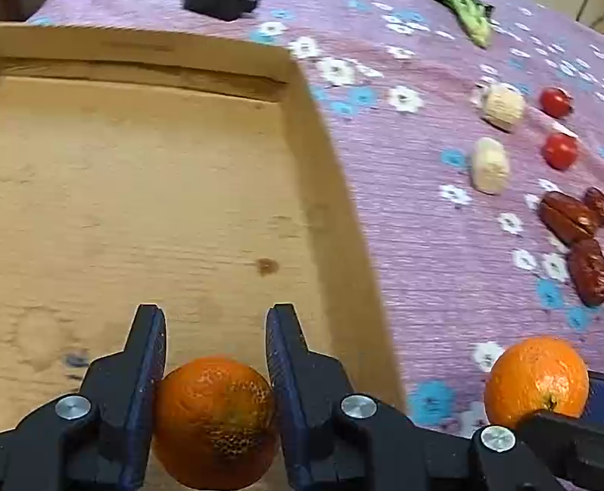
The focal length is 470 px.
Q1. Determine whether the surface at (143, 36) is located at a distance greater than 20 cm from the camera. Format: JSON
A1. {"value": true}

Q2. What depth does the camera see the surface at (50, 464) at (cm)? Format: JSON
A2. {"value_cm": 6.0}

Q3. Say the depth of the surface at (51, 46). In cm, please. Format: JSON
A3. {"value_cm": 23.6}

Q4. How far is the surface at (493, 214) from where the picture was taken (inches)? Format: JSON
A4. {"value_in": 11.4}

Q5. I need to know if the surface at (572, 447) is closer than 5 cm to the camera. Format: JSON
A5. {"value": false}

